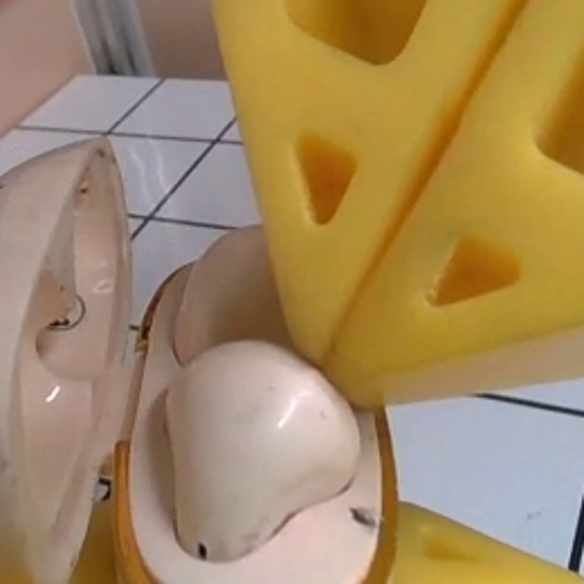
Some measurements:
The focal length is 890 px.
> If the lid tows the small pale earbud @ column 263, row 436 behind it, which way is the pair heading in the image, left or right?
left
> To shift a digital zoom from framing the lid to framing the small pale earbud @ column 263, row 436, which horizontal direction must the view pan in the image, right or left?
right
